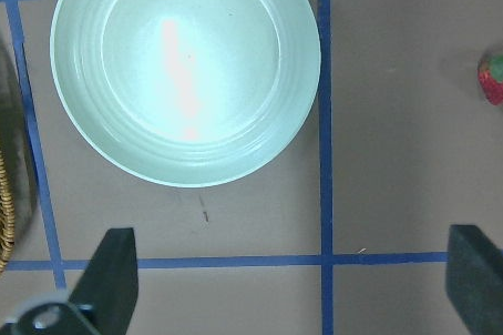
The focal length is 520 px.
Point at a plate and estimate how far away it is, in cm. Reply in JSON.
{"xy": [186, 50], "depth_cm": 38.9}
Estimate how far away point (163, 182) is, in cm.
39.6
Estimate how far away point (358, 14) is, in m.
0.383
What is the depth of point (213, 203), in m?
0.432
